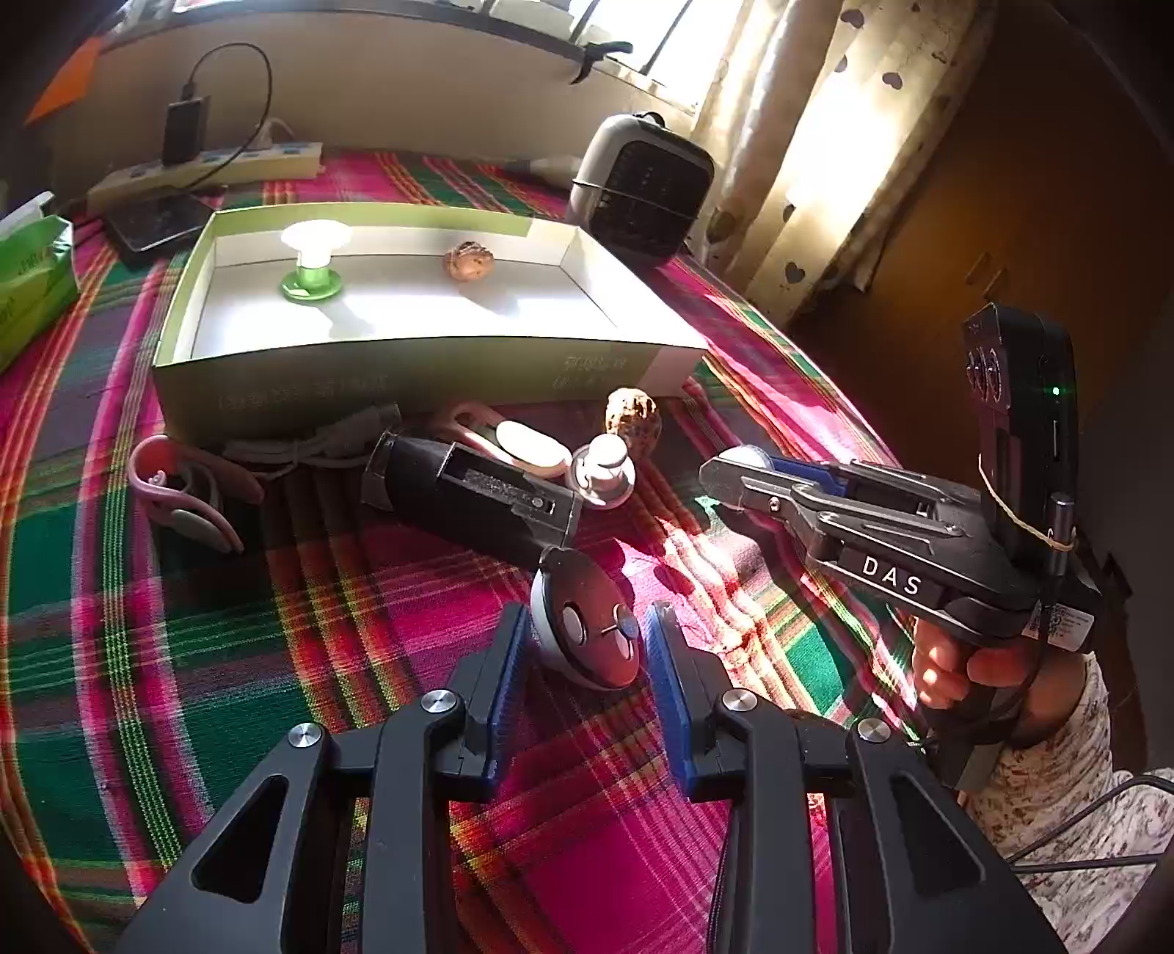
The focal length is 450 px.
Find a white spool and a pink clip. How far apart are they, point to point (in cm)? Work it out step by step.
White spool: pixel (604, 470), depth ≈ 15.9 cm
Pink clip: pixel (514, 441), depth ≈ 14.5 cm
Difference across the image ≈ 3.1 cm
Depth difference = 15.9 - 14.5 = 1.4 cm
Total distance = √(difference across the image² + depth difference²) = √(3.1² + 1.4²) = 3.4 cm
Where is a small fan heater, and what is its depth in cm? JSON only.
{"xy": [643, 191], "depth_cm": 31.7}
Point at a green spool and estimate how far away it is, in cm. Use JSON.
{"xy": [312, 265], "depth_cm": 16.7}
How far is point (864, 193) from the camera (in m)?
0.66
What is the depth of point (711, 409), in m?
0.26
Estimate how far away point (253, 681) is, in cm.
8.6
